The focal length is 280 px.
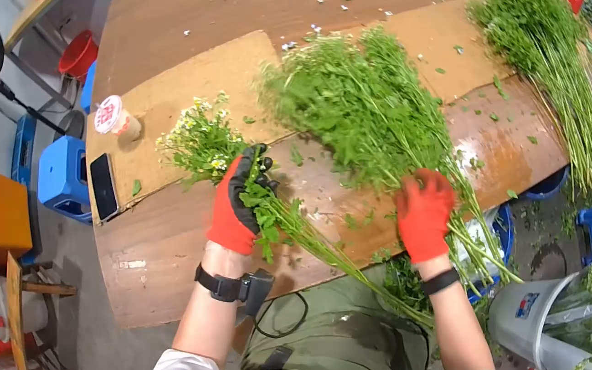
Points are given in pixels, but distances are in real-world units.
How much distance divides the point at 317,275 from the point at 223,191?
0.265 metres

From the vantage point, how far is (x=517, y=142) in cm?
52.5

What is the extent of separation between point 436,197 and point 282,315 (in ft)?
1.152

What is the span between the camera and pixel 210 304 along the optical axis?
1.138ft

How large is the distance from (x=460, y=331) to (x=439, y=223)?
0.181 metres

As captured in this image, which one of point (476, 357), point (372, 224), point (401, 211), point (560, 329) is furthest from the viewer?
point (560, 329)

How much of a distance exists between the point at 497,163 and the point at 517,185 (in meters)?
0.079

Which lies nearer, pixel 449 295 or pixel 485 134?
pixel 449 295

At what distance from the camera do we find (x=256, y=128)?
1.906 ft

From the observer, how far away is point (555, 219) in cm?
111.9

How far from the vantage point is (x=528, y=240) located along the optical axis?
44.48 inches

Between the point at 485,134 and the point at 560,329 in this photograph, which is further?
the point at 560,329

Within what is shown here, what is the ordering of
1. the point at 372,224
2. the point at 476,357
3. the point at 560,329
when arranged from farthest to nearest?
the point at 560,329, the point at 372,224, the point at 476,357

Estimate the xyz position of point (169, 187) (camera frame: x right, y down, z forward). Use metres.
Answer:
(-0.285, 0.009, 0.585)

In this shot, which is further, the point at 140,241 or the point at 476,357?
the point at 140,241

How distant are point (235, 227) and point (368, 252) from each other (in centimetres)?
28.5

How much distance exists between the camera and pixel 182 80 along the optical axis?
24.18 inches

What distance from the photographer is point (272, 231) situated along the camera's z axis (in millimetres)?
395

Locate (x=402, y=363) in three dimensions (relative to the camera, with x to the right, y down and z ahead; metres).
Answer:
(0.185, 0.347, 0.426)

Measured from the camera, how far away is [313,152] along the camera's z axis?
565 millimetres

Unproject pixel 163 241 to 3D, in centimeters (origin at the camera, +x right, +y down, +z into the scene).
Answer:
(-29.5, 12.5, 55.8)

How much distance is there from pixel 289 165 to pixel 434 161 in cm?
29.7

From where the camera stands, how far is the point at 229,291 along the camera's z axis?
351 millimetres
